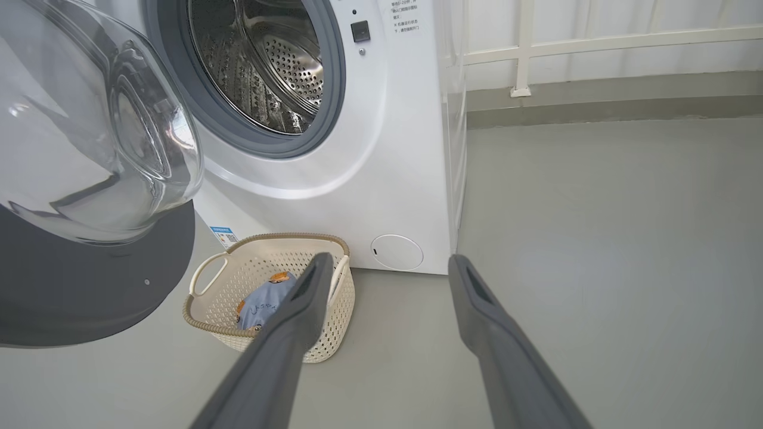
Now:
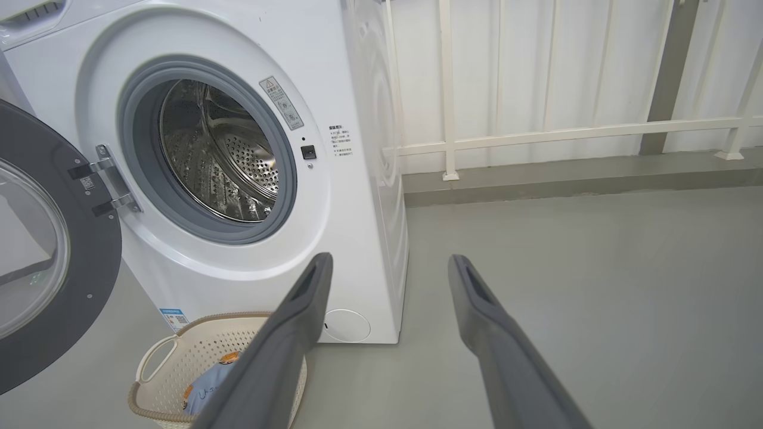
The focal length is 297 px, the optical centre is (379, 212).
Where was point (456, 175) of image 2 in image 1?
[528, 90]
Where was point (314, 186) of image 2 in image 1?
[366, 81]
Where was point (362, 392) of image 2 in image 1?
[414, 320]
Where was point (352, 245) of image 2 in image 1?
[410, 159]
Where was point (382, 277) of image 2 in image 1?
[444, 199]
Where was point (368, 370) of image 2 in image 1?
[420, 299]
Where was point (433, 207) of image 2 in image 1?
[495, 130]
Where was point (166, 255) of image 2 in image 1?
[208, 170]
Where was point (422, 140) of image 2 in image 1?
[488, 47]
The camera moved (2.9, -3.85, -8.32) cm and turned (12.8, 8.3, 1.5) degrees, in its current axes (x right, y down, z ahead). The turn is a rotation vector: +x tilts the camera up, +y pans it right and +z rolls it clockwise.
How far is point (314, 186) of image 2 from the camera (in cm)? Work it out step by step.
In image 1: (366, 81)
Lens distortion: small
Corrected for the turn = (366, 81) rotated by (-12.8, -8.3, -1.5) degrees = (322, 154)
Disparity in y = 154 - 186 = -32 px
Pixels from centre = 154 - 212 = -58 px
Depth = (focal length * move down - pixels from centre * move ahead) / disparity = (297 * (-3.85) - (-58) * (-8.32)) / (-32) = (-1143.45 - 482.56) / (-32) = -1626.01 / (-32) = 50.8 cm
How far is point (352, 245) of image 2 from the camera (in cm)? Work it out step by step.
In image 1: (410, 159)
Lens distortion: small
Corrected for the turn = (410, 159) rotated by (-12.8, -8.3, -1.5) degrees = (366, 226)
Disparity in y = 226 - 245 = -19 px
Pixels from centre = 226 - 212 = 14 px
Depth = (focal length * move down - pixels from centre * move ahead) / disparity = (297 * (-3.85) - 14 * (-8.32)) / (-19) = (-1143.45 - (-116.48)) / (-19) = -1026.97 / (-19) = 54.1 cm
